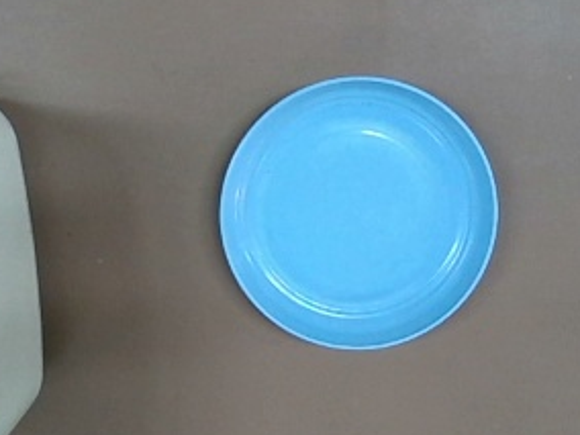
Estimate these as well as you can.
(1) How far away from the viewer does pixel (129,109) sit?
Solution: About 22.6 in
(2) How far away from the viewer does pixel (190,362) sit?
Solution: About 24.0 in
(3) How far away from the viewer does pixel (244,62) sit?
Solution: About 22.4 in
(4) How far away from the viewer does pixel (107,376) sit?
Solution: About 24.0 in
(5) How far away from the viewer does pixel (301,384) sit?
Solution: About 24.2 in
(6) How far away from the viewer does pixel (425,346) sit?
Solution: About 24.1 in
